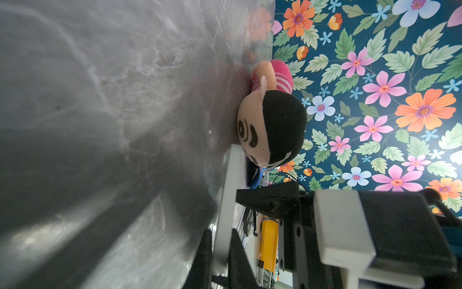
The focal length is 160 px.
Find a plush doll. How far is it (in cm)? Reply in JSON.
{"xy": [272, 113], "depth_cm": 19.1}
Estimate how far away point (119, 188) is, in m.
0.08
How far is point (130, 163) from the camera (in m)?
0.09
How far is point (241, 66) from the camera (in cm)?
24.4
